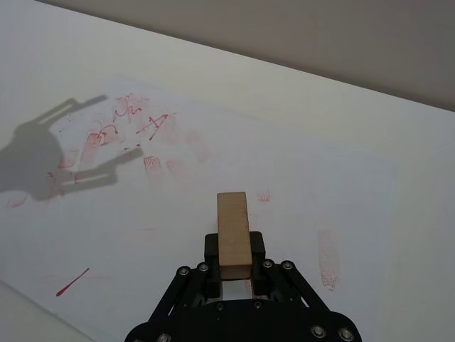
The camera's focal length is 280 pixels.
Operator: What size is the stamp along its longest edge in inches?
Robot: 2.0
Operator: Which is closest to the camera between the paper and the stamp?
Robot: stamp
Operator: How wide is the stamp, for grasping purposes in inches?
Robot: 0.7
